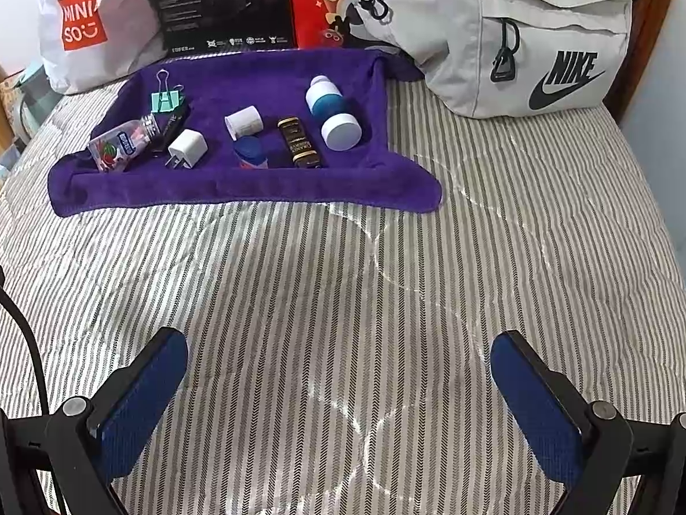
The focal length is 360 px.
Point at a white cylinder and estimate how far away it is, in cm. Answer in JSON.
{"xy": [244, 122], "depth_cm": 33.8}
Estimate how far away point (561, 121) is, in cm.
38.0
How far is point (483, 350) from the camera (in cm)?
23.5
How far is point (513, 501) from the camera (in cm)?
16.9
